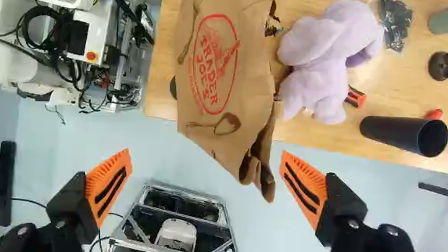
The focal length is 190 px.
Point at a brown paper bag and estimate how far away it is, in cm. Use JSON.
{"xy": [226, 110], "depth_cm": 31.9}
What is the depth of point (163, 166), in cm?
128.6
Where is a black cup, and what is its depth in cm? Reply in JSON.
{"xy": [417, 130], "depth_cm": 40.5}
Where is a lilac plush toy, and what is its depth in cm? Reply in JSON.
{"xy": [341, 40], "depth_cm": 38.2}
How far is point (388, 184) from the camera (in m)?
1.339
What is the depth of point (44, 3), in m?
0.705
